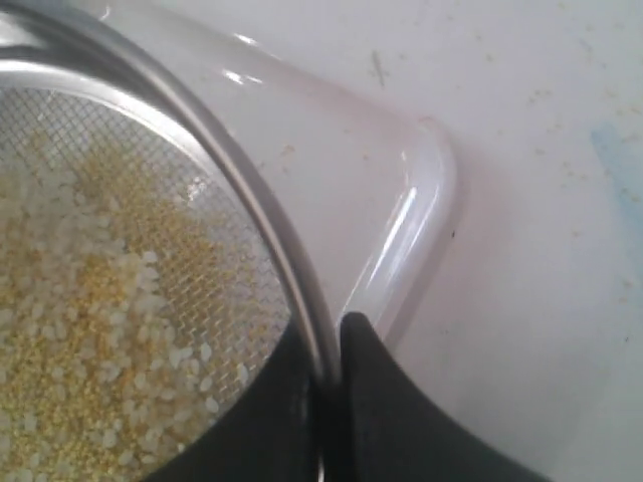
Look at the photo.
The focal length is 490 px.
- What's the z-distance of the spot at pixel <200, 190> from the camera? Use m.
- 0.14 m.
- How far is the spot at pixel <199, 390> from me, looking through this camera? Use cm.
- 14 cm.
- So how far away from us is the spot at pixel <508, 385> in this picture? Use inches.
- 7 in.
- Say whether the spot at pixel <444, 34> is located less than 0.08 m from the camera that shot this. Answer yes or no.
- No.
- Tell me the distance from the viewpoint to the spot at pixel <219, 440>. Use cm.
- 7 cm.
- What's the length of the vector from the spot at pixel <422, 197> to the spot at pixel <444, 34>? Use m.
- 0.06 m.
